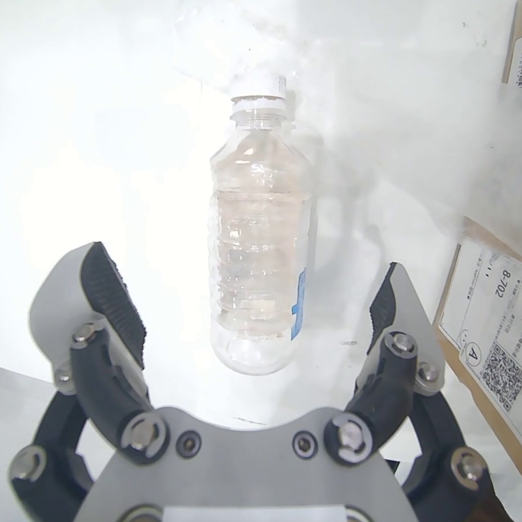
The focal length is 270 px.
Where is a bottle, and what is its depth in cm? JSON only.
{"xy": [261, 200], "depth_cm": 14.2}
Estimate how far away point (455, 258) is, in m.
0.196
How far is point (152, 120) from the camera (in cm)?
19.0
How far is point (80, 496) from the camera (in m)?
0.060
